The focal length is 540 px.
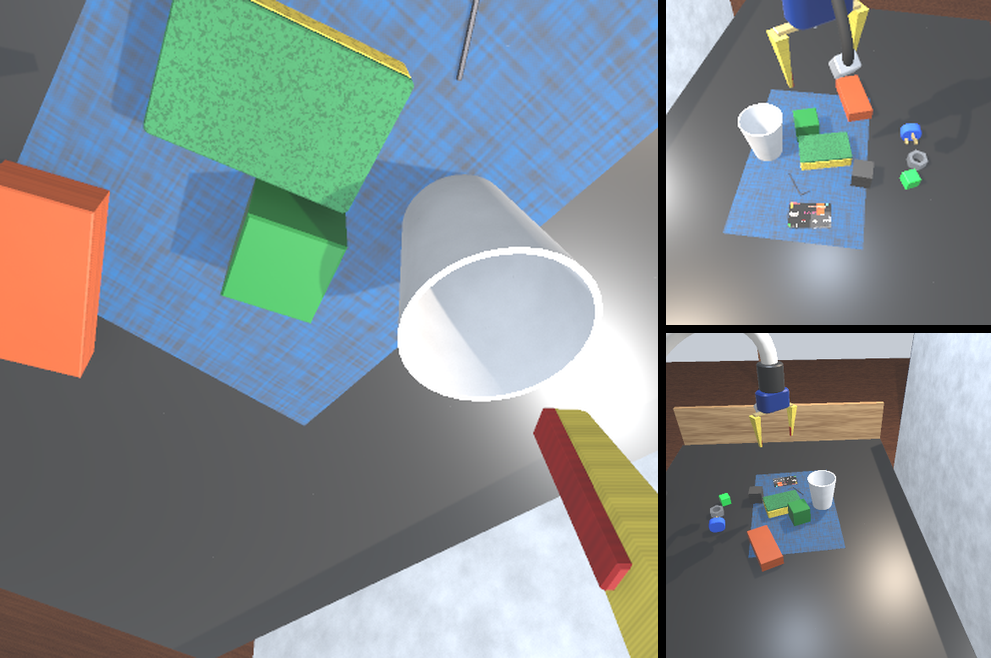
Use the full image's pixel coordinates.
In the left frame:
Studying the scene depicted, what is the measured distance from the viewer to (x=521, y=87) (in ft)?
0.94

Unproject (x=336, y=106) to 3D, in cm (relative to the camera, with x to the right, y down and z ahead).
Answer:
(0.3, -10.6, 25.8)

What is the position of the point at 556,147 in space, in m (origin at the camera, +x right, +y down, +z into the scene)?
(0.125, -0.100, 0.307)

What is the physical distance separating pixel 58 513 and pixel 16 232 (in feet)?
1.16

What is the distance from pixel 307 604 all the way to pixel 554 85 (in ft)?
2.00

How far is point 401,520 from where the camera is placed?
0.54 metres

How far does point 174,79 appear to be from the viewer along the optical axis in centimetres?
24.9

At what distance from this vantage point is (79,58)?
273 mm

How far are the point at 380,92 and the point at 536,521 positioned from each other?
0.53m

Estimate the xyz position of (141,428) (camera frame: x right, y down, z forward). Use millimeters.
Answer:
(-161, 86, 455)

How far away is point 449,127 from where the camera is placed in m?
0.30

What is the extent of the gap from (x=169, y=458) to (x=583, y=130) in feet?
1.32

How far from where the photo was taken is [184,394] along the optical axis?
1.407ft

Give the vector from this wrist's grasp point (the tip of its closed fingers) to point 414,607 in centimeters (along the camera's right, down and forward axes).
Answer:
(11.9, 32.7, 57.9)

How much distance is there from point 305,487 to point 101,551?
263mm

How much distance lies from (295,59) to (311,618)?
0.78 meters

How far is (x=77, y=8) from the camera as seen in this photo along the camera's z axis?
25.9cm

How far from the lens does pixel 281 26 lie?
0.24 metres

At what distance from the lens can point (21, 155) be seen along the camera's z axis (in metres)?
0.30
